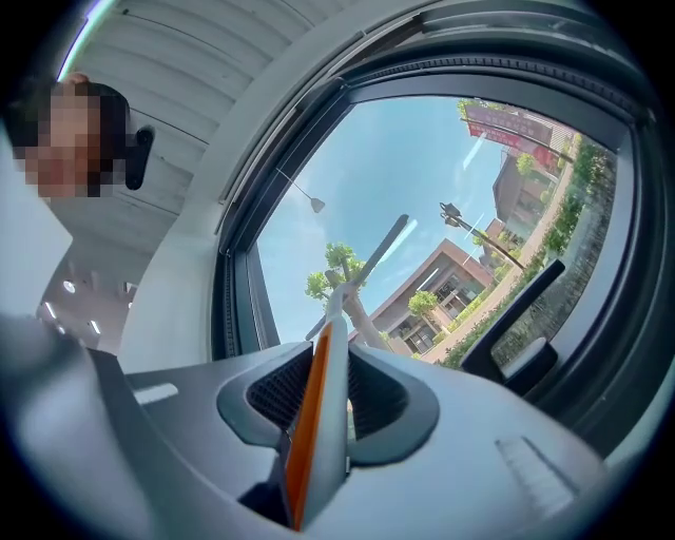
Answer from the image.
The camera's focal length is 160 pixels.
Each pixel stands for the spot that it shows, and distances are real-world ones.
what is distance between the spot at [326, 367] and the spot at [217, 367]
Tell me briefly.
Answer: Just about 6 cm.
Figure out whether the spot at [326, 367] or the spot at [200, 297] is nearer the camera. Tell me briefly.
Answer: The spot at [326, 367] is in front.
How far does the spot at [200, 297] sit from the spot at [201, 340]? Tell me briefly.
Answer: Approximately 16 cm.
